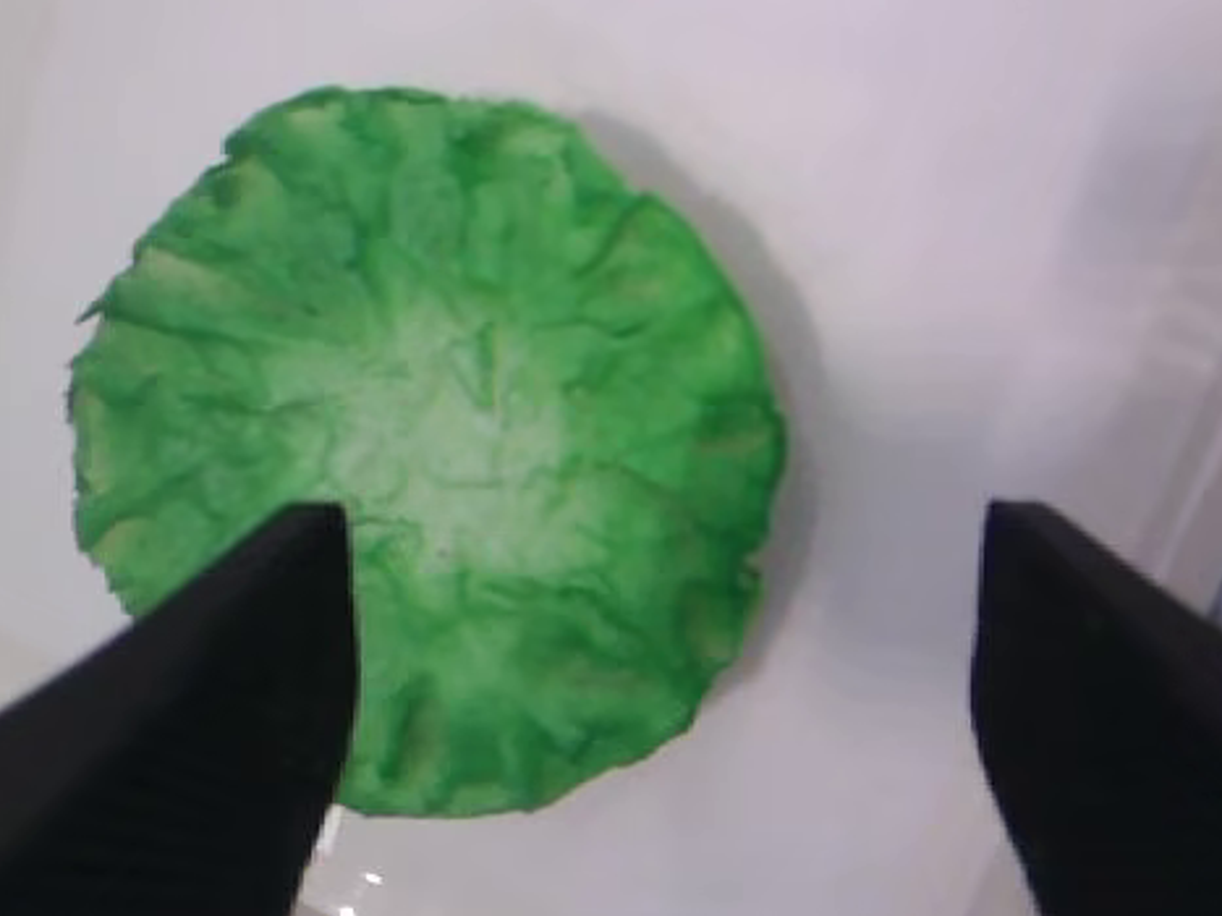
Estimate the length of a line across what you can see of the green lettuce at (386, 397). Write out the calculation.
Real span: about 11.8 cm
Endpoints: (170, 205), (707, 684)
Span in pixels = sqrt((707 - 170)^2 + (684 - 205)^2) = 720 px
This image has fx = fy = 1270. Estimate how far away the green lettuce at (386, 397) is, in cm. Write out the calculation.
Distance = focal length * real span / span in pixels = 1270 * 11.8 / 720 = 20.8 cm
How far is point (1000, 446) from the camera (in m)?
0.20
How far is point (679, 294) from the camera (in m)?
0.20
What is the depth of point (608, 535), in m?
0.20
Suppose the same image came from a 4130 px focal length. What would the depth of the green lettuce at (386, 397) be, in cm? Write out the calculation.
Distance = focal length * real span / span in pixels = 4130 * 11.8 / 720 = 67.7 cm
